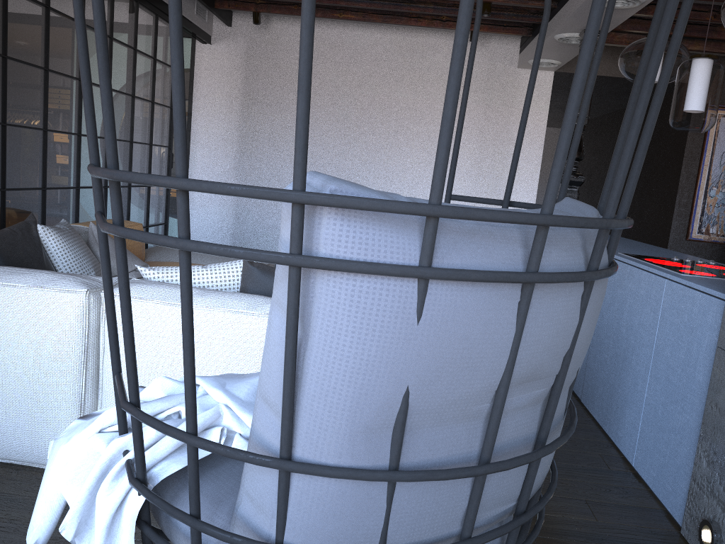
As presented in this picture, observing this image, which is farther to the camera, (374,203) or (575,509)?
(575,509)

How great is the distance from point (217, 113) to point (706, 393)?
6123 mm

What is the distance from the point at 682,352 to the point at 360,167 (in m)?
5.13

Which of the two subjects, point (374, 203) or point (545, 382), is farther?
point (545, 382)

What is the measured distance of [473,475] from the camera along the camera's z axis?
2.12ft

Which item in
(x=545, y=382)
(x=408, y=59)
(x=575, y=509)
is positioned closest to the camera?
(x=545, y=382)

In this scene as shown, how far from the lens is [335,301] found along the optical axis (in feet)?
1.92

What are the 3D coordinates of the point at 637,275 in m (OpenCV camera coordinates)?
(1.24, 0.00, 2.82)

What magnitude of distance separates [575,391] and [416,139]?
4.10m

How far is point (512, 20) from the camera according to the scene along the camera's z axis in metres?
5.65

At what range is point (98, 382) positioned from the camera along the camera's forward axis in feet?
7.13

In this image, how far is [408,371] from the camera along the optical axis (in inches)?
23.7

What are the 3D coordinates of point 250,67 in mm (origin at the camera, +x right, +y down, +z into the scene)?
(-1240, -2317, 6983)

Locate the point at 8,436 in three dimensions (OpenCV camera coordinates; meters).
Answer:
(-1.20, 0.54, 2.12)

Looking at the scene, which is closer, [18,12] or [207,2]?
[18,12]

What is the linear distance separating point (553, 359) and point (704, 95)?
2642mm

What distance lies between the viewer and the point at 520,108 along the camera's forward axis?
22.5 feet

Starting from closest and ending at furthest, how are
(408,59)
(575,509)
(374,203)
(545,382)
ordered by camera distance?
(374,203), (545,382), (575,509), (408,59)

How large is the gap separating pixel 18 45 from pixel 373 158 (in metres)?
4.00

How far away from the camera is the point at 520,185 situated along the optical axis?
6.98m

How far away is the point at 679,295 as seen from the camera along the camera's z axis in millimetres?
2390

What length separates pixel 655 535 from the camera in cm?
214

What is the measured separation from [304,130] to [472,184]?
6662 millimetres
